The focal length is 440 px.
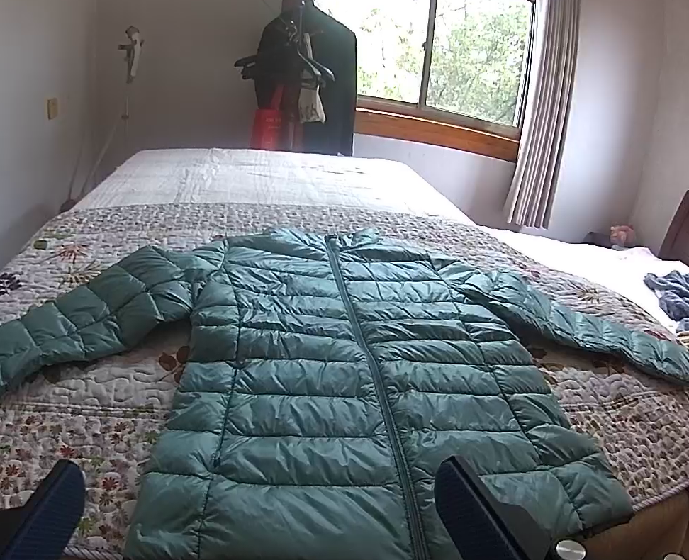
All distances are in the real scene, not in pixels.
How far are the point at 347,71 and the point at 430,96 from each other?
28.49 inches

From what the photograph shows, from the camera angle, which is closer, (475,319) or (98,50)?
(475,319)

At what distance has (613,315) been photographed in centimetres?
72.5

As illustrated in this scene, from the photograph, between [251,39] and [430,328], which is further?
[251,39]

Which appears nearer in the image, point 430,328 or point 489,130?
point 430,328

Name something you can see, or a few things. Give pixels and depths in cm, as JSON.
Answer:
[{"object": "coat rack", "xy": [306, 66], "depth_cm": 181.2}, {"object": "teal quilted puffer jacket", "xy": [352, 393], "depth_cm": 42.6}]

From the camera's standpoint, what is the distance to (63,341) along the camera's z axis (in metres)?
0.41

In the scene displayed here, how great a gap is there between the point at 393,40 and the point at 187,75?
1.16 meters

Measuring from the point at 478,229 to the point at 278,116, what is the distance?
4.363 ft

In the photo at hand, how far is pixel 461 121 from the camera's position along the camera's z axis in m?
2.50

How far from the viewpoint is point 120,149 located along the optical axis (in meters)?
2.02

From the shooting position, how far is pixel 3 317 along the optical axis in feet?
1.52

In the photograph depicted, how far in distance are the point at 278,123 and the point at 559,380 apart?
1.82 m

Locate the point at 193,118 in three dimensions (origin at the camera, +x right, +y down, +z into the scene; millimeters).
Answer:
(-740, -858, 2053)

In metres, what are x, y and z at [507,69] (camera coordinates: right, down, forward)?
(1.091, -1.349, 2.425)

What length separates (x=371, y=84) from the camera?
92.52 inches

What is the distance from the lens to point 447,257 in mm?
747

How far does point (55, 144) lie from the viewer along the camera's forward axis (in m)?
1.55
